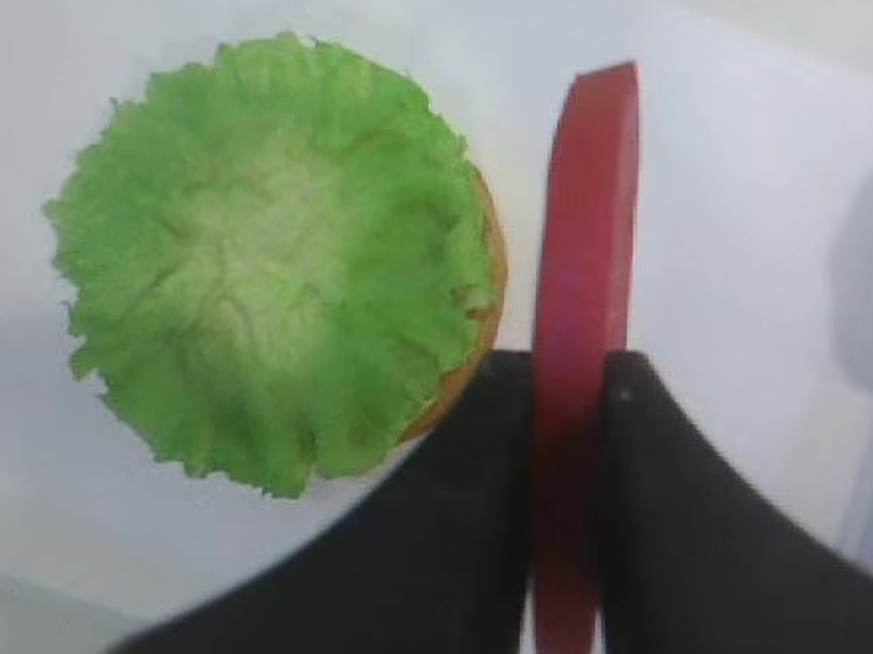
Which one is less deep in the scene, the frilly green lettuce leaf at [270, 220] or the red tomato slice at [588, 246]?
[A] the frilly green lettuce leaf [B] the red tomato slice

B

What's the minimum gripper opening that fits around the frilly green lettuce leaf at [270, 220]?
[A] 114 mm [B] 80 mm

A

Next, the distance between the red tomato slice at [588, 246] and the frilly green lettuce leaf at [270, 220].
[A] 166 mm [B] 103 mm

A

